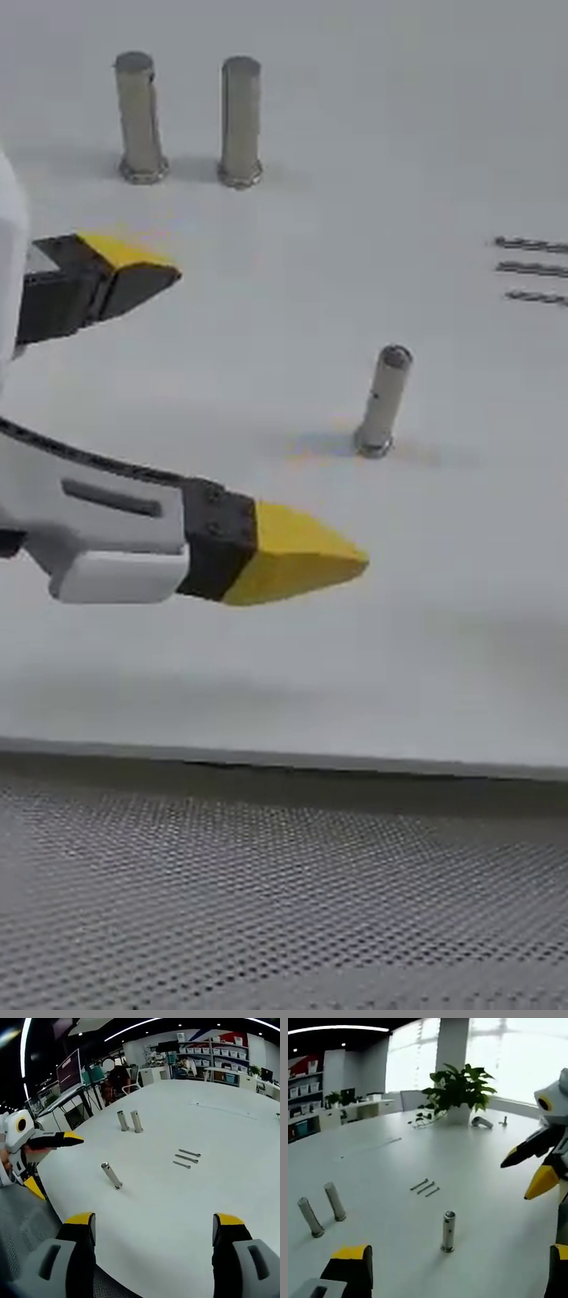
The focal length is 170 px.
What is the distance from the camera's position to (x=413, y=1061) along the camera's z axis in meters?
3.274

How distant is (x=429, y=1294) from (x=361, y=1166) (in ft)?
1.196

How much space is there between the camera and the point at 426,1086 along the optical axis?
126.94 inches

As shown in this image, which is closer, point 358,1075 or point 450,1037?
point 450,1037

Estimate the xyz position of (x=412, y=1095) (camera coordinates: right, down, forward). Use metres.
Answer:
(-0.181, -0.666, 1.696)

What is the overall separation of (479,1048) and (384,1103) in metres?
1.996

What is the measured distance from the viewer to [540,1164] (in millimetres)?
453

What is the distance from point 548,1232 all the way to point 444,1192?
0.211 meters

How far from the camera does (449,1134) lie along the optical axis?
720mm

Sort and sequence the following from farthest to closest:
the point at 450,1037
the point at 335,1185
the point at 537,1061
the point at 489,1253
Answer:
1. the point at 450,1037
2. the point at 537,1061
3. the point at 335,1185
4. the point at 489,1253

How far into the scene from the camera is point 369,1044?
4.202 m

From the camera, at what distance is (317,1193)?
0.314 m

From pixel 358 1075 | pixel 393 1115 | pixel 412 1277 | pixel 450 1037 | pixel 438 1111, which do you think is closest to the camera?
pixel 412 1277

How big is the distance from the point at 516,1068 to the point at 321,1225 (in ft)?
8.812

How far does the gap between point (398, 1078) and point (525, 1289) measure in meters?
4.232

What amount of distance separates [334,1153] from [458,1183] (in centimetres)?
44.7

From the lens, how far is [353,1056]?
174.29 inches

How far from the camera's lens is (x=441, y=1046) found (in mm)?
2598

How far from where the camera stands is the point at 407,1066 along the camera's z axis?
340.8 cm

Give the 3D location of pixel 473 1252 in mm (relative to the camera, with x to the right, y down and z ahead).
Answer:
(58, 126, 191)

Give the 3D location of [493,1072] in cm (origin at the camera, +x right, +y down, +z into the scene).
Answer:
(95.1, -136.3, 221.2)

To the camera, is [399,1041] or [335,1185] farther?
[399,1041]

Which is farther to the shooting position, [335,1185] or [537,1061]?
[537,1061]
